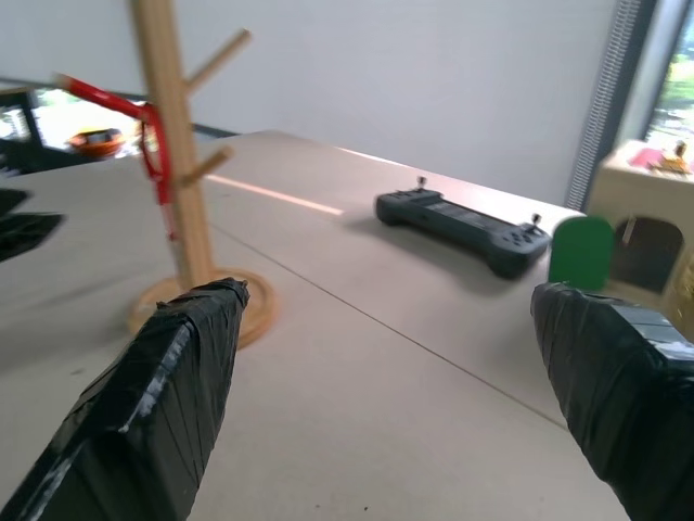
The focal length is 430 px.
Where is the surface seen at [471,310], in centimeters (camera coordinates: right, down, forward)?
(11.7, 4.5, 38.4)

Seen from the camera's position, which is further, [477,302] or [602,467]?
[477,302]

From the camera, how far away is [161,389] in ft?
0.200

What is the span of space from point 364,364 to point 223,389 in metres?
0.247

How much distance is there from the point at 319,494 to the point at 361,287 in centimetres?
21.5

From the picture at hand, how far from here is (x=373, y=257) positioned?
18.64 inches

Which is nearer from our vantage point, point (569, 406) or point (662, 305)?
point (569, 406)

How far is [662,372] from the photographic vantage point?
6.1 cm

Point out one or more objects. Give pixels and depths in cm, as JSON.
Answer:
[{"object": "keychain", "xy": [153, 142], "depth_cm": 30.3}, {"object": "post", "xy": [176, 163], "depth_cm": 30.8}]

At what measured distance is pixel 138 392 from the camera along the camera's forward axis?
5.9 centimetres

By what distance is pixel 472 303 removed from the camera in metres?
0.395

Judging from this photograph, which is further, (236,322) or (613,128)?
(613,128)

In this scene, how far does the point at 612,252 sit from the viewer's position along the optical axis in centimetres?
35.2

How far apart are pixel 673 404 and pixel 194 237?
32.3 centimetres

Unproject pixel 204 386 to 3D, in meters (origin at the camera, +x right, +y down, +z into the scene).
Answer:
(-0.024, 0.022, 0.076)

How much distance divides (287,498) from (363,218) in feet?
1.260

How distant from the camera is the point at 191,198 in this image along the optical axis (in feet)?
1.060

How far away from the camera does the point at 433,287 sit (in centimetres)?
42.1
